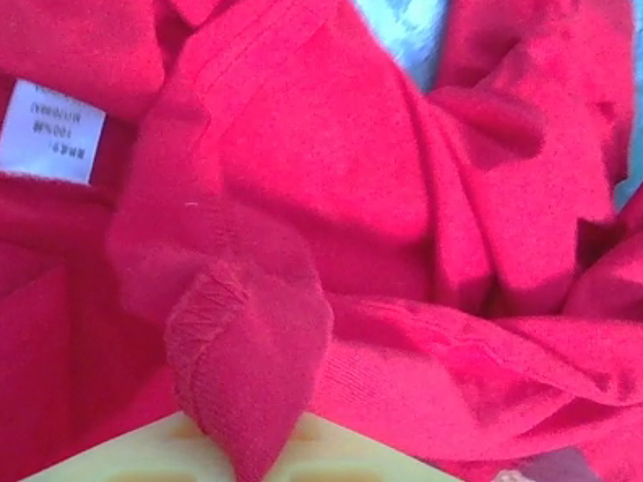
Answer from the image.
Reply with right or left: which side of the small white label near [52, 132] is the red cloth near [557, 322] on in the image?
right
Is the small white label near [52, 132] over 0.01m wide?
yep
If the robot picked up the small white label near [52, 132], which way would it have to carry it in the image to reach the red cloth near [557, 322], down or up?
down
